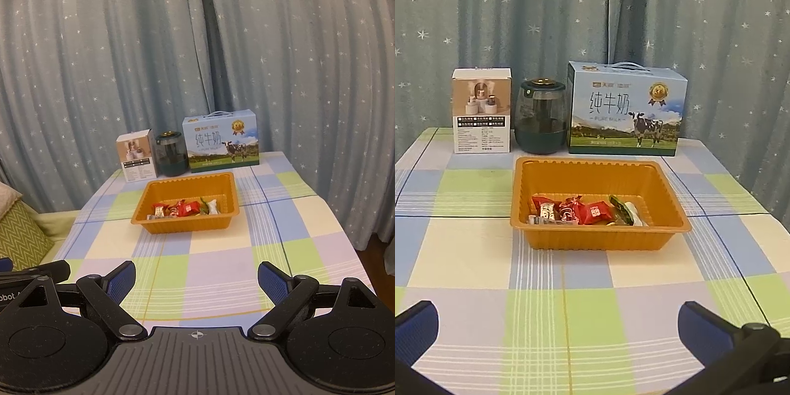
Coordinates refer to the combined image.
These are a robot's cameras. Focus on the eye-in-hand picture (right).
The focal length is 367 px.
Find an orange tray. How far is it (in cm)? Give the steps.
Location: (671, 198)
Edge pixels: (511, 203), (680, 204)
Apparent size = sqrt((680 - 511)**2 + (204 - 203)**2) = 169 px
Real size ~ 27.5 cm
Depth = focal length * real size / apparent size = 367 * 27.5 / 169 = 59.7 cm
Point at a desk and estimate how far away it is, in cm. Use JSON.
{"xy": [563, 297], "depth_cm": 48.9}
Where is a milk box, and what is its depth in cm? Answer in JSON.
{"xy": [627, 108], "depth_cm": 82.2}
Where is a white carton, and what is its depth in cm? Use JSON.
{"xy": [482, 111], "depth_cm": 79.3}
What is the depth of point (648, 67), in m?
0.928
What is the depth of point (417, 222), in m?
0.605
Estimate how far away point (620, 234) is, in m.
0.542
